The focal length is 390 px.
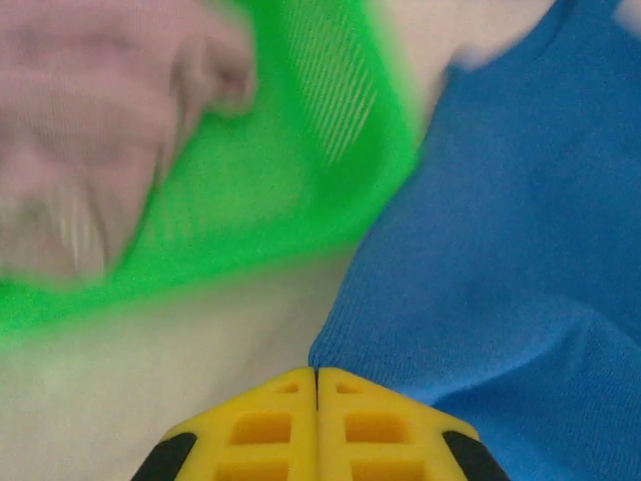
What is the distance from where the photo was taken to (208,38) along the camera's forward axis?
248 millimetres

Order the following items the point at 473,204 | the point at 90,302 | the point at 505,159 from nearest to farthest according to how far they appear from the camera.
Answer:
the point at 90,302
the point at 473,204
the point at 505,159

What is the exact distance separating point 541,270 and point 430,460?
10.86 inches

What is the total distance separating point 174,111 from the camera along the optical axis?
0.25m

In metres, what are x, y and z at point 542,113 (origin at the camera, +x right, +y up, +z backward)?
(0.196, 0.110, -0.335)

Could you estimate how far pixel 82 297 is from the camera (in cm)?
16.7

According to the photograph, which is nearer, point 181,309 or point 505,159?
point 181,309

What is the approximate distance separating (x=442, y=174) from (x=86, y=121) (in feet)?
0.77

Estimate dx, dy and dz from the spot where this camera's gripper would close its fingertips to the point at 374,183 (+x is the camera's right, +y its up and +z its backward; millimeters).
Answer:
(30, 66, -114)

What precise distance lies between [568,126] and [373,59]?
0.727 ft

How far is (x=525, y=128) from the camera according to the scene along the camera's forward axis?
327 millimetres

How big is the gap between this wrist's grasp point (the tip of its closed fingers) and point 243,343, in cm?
17.8

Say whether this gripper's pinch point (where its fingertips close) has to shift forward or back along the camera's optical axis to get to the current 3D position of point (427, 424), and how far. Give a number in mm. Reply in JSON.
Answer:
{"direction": "back", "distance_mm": 28}

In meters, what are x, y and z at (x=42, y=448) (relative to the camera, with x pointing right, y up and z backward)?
(-0.161, -0.122, -0.230)

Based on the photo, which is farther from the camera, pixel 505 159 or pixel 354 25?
pixel 505 159

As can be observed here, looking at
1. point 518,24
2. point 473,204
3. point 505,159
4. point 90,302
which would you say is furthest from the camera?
point 518,24

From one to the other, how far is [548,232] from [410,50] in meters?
0.19

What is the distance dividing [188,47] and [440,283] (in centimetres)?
21.2

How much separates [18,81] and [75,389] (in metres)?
0.18

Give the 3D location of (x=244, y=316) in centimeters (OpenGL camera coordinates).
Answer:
(-4.7, -5.0, -26.5)

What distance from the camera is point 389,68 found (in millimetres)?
211

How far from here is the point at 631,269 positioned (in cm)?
29.6

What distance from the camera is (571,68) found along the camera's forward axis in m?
0.35

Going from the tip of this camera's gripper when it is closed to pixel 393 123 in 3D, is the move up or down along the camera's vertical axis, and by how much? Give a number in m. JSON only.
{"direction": "up", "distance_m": 0.098}

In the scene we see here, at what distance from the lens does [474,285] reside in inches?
10.09

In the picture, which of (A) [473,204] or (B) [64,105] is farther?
(A) [473,204]

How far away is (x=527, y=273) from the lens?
282 mm
